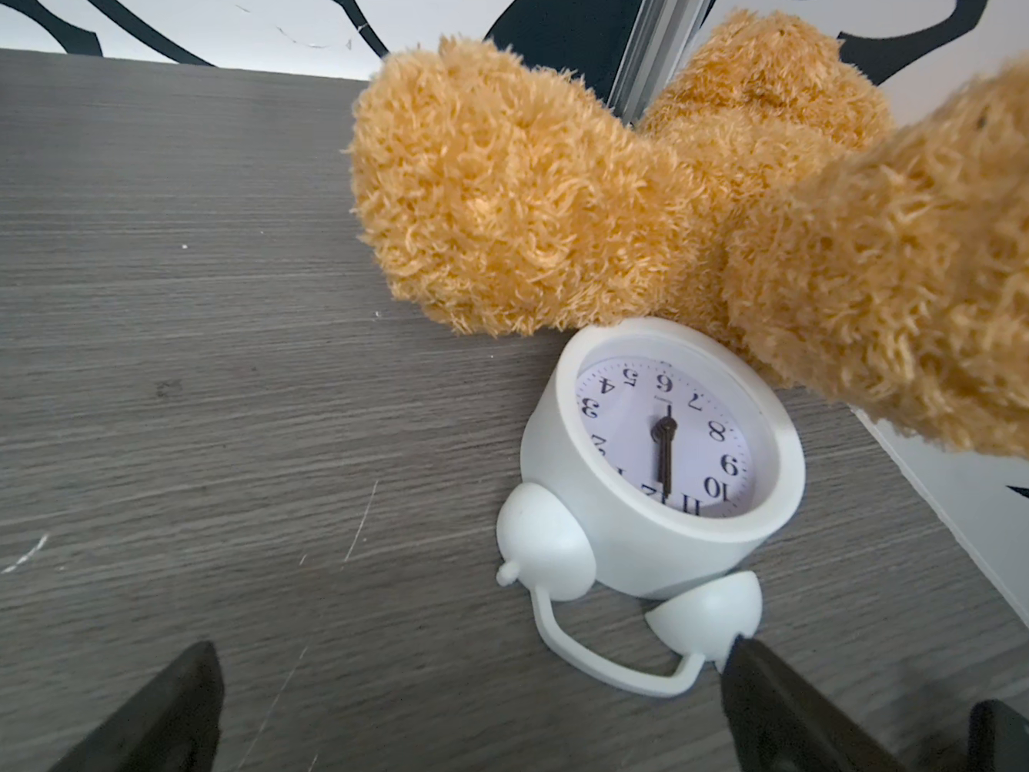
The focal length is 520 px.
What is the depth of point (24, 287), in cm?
20.6
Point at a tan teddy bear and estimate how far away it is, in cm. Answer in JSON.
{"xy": [985, 271], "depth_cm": 9.1}
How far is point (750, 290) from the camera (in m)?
0.16
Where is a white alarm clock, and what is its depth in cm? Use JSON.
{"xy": [662, 453], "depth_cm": 17.0}
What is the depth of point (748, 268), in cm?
15.8
